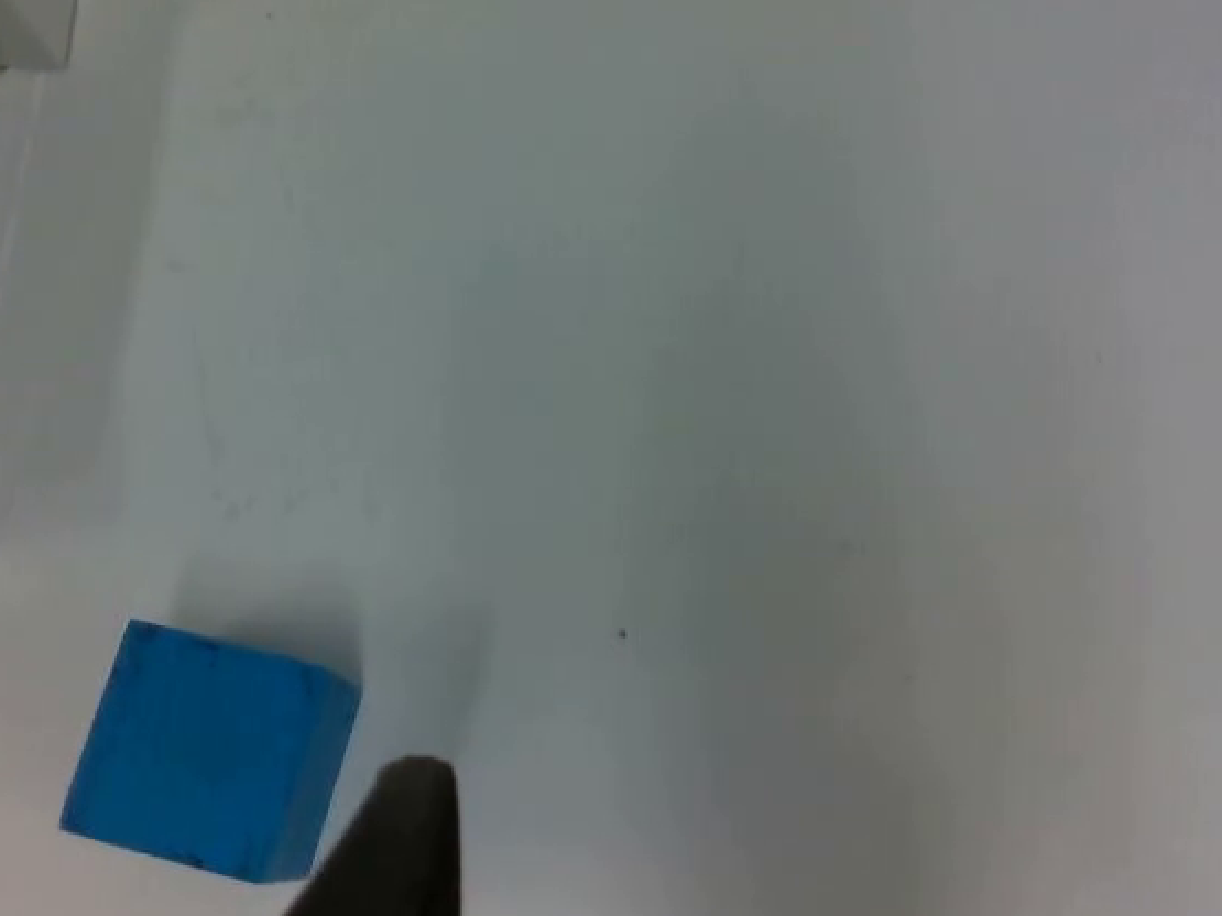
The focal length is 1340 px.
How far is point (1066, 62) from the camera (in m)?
0.382
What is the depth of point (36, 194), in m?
0.400
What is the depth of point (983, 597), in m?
0.342
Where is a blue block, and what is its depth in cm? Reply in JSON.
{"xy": [216, 743], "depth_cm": 30.0}
